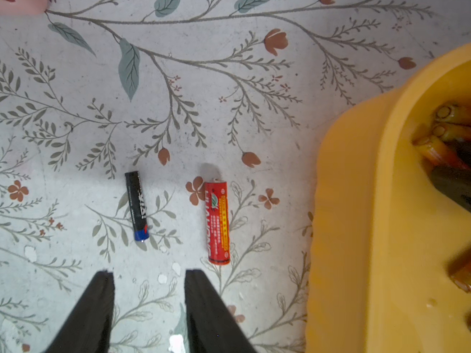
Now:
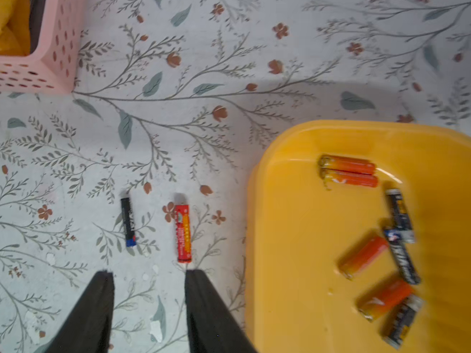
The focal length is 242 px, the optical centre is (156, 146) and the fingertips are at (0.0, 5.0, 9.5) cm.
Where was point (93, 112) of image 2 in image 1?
[79, 43]
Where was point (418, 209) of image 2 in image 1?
out of view
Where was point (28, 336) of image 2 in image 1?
[8, 350]
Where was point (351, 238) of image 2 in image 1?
[470, 234]
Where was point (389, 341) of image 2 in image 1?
out of view
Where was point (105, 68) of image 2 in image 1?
out of view
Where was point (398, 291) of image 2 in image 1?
out of view
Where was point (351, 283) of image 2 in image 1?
[467, 295]
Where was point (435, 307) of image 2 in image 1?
out of view
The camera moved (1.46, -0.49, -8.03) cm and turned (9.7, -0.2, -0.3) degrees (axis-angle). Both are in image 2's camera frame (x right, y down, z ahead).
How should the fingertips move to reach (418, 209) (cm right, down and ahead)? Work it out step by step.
In image 1: out of view, so can't triangulate
Depth ≈ 20.8 cm
Right of the camera ≈ 22.7 cm
Down from the camera ≈ 5.1 cm
From the fingertips = (right, down, depth) - fingertips = (22.7, 5.1, 20.8) - (0.0, 5.0, 9.5) = (22.7, 0.1, 11.3) cm
Between the fingers? no
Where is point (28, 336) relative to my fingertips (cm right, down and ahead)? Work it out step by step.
In image 1: (8, 350)
Lens distortion: small
Corrected for the turn = (8, 350) rotated by (-9.7, 0.2, 0.3) degrees = (-19, 431)
Parallax in y = 431 - 336 = 95 px
Pixels from centre = 431 - 146 = 285 px
Depth = (focal length × move down - pixels from centre × move ahead) / parallax = (242 × (-0.49) - 285 × (-8.03)) / 95 = (-118.58 - (-2288.55)) / 95 = 2169.97 / 95 = 22.8 cm
Right of the camera ≈ -11.9 cm
Down from the camera ≈ 16.8 cm
From the fingertips = (right, down, depth) - fingertips = (-11.9, 16.8, 22.8) - (0.0, 5.0, 9.5) = (-11.9, 11.8, 13.3) cm
Between the fingers? no
